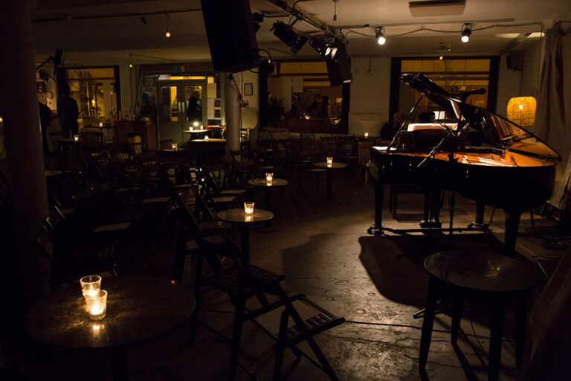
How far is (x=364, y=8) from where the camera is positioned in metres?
6.68

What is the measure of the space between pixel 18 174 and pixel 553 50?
660 centimetres

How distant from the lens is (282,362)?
2.63 m

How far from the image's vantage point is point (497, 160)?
453 centimetres

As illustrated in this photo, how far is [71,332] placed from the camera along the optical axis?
1744 mm

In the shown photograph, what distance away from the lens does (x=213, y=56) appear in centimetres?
388

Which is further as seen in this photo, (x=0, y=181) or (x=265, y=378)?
(x=0, y=181)

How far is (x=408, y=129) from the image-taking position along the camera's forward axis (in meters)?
5.58

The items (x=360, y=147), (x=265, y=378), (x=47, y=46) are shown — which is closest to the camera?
(x=265, y=378)

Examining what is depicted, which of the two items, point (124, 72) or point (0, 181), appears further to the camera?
point (124, 72)

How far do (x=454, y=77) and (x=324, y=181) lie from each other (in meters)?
5.20

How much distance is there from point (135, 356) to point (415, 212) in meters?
4.67

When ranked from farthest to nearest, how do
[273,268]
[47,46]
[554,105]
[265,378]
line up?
[47,46] → [554,105] → [273,268] → [265,378]

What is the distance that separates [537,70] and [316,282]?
772 cm

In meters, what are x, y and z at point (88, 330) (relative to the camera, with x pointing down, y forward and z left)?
(0.55, 1.77, 0.78)

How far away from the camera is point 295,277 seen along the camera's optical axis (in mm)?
3969

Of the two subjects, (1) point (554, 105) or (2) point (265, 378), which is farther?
(1) point (554, 105)

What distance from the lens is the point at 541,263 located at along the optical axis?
3.50 metres

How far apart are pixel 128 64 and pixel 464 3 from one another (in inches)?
419

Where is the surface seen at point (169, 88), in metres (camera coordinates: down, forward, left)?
(-3.08, 13.55, 3.51)

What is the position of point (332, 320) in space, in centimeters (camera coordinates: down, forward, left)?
(70, 243, -26)

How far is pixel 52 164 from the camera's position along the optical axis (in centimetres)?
735

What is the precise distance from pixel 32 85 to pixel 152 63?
1097cm
